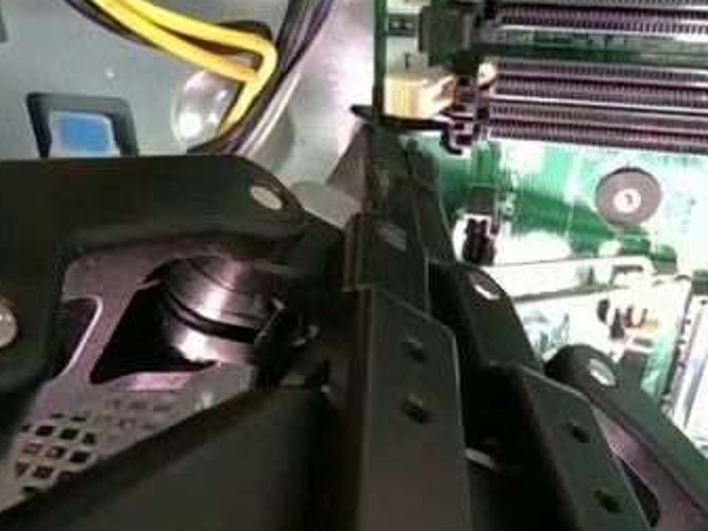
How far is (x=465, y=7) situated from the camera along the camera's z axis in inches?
5.28

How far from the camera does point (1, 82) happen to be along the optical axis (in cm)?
19.1

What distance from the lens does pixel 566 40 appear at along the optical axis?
0.492ft

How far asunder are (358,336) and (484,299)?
4.4 cm

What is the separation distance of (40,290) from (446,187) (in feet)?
0.341

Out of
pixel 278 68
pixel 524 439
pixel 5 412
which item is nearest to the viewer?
pixel 5 412

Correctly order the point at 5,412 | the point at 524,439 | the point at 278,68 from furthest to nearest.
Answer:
the point at 278,68, the point at 524,439, the point at 5,412

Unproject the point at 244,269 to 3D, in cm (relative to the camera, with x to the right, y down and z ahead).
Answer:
(-1.6, 0.1, 11.8)

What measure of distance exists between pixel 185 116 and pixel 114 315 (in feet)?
0.294

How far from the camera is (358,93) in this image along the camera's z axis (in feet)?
0.572

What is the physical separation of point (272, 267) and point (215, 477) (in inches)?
1.92

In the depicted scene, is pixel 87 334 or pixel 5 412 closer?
pixel 5 412

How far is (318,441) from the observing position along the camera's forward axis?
0.285 ft

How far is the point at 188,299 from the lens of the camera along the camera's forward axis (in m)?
0.119

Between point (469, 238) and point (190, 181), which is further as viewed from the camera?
point (469, 238)

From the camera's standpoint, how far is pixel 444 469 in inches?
3.23

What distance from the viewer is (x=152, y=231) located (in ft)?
0.332

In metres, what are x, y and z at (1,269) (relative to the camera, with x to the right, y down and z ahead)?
(-0.035, 0.000, 0.080)

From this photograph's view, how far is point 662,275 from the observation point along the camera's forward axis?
0.547 feet

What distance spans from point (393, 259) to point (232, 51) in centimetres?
3.9

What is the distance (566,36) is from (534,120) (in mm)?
15

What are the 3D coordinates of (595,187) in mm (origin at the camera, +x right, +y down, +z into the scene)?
(46, -15, 164)
